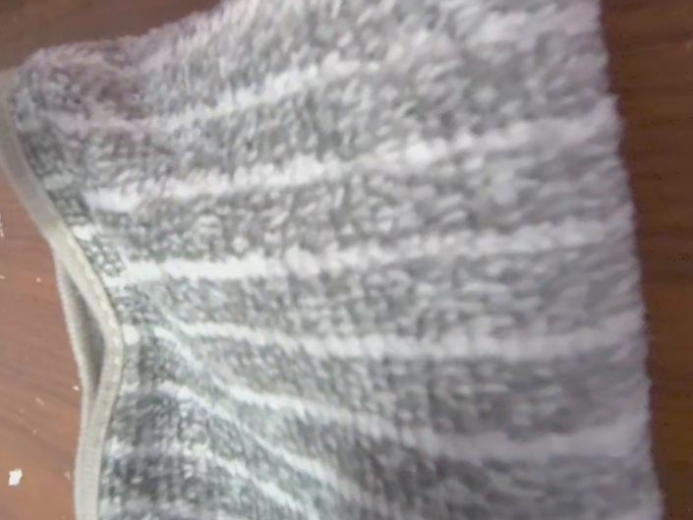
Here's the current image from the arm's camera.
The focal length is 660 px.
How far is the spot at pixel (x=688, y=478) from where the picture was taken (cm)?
11.2
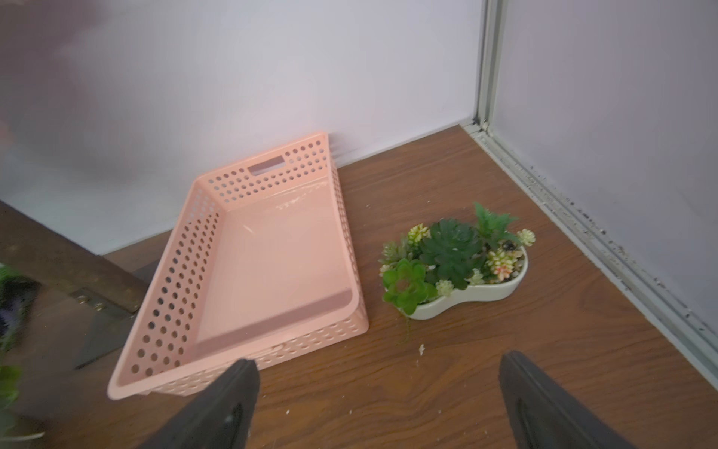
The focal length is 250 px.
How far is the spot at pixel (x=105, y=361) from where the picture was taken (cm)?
38.7
